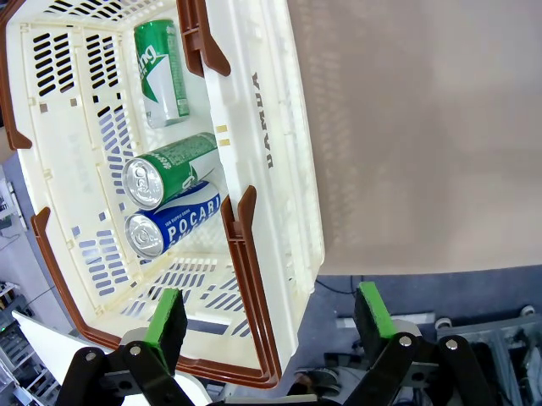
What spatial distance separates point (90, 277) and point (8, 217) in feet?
10.24

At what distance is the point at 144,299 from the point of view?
13.84 inches

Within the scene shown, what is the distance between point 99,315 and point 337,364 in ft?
5.58

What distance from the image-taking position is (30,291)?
110.27 inches

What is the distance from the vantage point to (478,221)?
309mm

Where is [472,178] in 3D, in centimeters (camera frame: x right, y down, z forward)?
(23.1, -3.5, 29.5)

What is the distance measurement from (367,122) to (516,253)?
0.26 m

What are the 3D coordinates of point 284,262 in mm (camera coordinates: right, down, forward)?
(10, 39, 218)

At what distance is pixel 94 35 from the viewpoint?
1.027 ft

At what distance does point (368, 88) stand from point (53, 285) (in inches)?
128.68

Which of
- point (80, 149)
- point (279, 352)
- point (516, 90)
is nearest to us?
point (279, 352)

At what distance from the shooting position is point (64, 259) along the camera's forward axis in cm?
28.3

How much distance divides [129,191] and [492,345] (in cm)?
154.3

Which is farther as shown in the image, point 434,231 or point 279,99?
point 434,231

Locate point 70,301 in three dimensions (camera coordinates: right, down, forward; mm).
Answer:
(-224, 105, 285)

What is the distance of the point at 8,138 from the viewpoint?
0.22 metres

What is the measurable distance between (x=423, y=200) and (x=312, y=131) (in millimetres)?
151

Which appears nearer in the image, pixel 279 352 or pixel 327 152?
pixel 279 352

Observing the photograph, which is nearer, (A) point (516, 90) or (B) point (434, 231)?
(A) point (516, 90)

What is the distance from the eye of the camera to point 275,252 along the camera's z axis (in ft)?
0.67

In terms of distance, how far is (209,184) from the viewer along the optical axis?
14.91 inches

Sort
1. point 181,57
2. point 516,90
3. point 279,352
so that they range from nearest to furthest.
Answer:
point 279,352 → point 516,90 → point 181,57

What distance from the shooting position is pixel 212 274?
39.2cm
